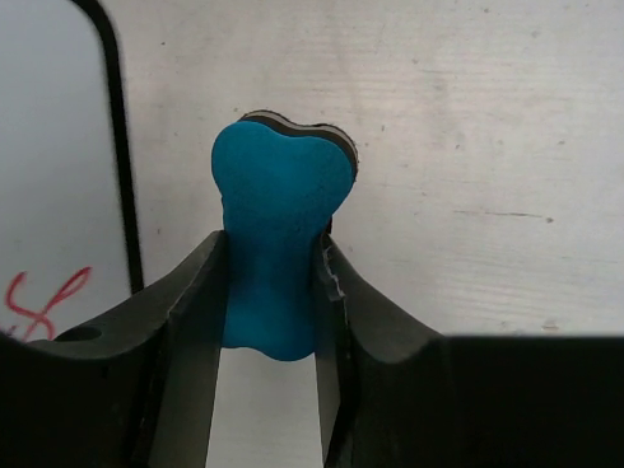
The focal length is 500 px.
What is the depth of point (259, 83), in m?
0.240
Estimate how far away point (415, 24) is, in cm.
22.8
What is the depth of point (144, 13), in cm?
24.7
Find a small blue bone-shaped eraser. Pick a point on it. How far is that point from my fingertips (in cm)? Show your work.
Where the fingertips would meet: pixel (270, 246), depth: about 14.9 cm
Small blue bone-shaped eraser: pixel (284, 176), depth: about 13.0 cm
Forward = object depth - fingertip depth = 13.0 - 14.9 = -1.9 cm
Right of the fingertips: about 0.4 cm
Down from the fingertips: about -2.0 cm
Total distance = sqrt(forward^2 + right^2 + down^2) = sqrt((-1.9)^2 + 0.4^2 + (-2.0)^2) = 2.8 cm
